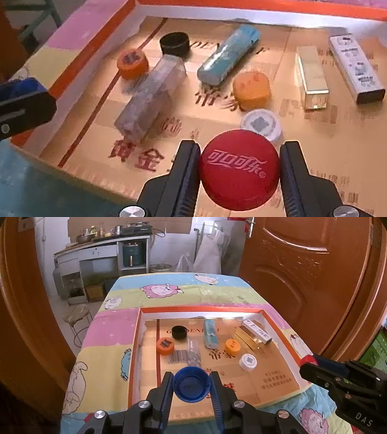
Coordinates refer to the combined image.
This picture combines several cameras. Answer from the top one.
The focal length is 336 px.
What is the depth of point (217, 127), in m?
0.25
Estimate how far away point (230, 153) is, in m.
0.12
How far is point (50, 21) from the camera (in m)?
1.70
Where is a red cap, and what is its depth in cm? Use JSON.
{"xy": [239, 170], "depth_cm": 11.5}
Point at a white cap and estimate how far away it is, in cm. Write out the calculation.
Pixel: (262, 124)
Edge pixels: (245, 114), (281, 131)
Size in the image = √((281 - 245)² + (131 - 114)²) = 40 px
Actual size ≈ 2.9 cm
Depth = focal length × actual size / size in the image = 336 × 2.9 / 40 = 24.4 cm
